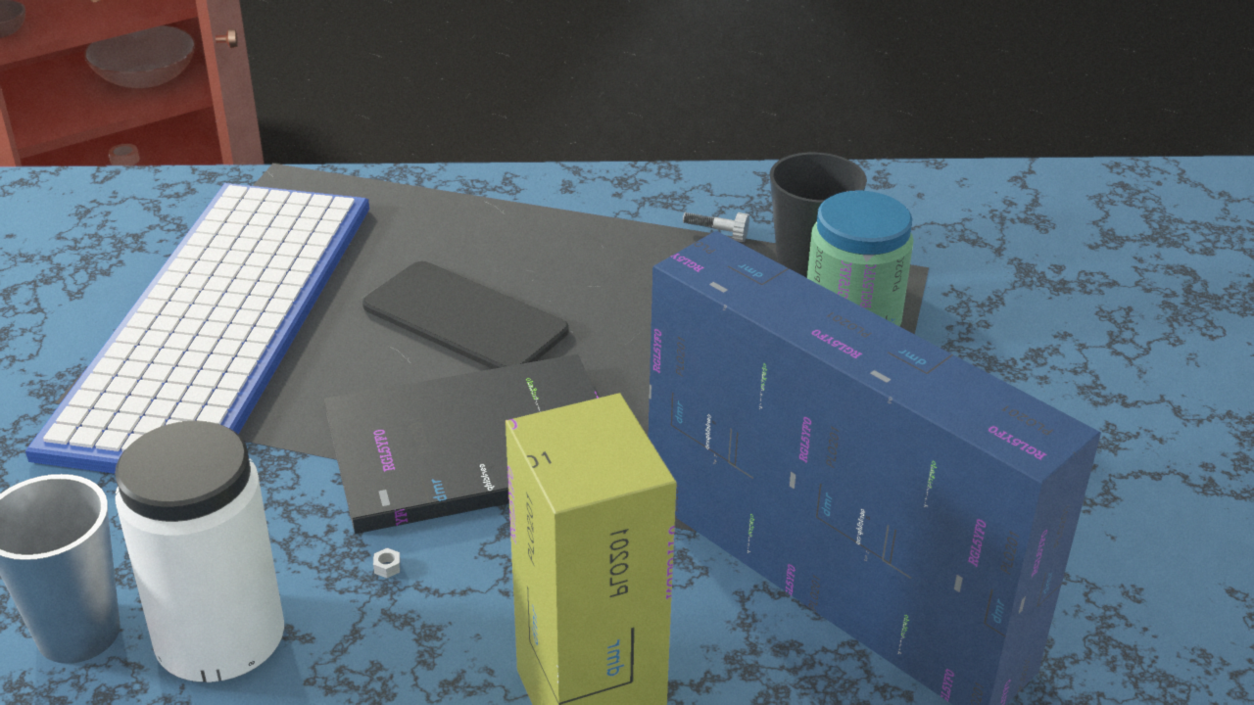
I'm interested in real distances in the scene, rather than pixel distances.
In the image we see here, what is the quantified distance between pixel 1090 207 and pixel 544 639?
29.07 inches

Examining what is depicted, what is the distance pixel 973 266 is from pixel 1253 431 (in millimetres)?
264

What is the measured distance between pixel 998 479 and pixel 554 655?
249mm

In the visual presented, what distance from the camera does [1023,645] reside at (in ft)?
2.852

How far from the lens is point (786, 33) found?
3.093m

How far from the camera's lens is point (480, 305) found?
1.195 meters

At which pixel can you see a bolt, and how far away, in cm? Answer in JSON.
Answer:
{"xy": [722, 223], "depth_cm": 128.1}

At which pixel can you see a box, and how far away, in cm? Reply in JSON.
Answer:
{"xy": [590, 555], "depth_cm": 76.7}

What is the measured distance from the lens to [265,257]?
1229 millimetres

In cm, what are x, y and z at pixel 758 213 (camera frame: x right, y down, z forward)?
(11.4, -11.9, 132.3)

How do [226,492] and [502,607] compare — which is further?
[502,607]

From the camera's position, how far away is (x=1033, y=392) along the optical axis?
44.55 inches

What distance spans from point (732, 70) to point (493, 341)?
6.247 ft

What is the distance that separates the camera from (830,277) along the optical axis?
1141 mm

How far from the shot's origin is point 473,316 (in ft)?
3.882

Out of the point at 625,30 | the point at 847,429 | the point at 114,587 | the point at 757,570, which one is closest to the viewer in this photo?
the point at 847,429

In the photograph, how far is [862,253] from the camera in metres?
1.120

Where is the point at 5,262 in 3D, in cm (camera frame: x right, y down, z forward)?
(-50.6, -7.3, 124.9)
